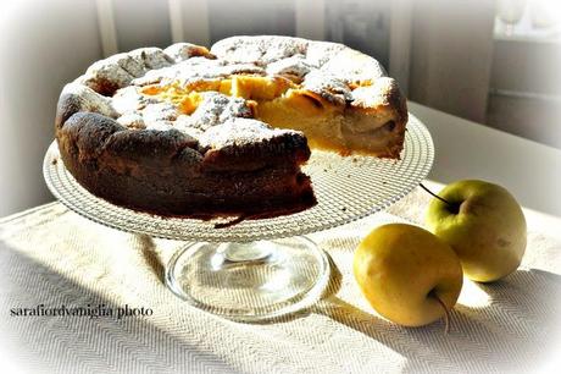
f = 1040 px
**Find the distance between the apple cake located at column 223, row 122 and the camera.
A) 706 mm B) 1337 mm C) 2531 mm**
A

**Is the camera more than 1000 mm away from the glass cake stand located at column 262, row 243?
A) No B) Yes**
A

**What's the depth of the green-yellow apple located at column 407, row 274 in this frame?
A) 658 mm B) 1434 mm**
A

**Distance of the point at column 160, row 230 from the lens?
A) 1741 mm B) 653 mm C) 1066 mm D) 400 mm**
B

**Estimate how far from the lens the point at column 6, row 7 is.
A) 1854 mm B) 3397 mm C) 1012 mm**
C

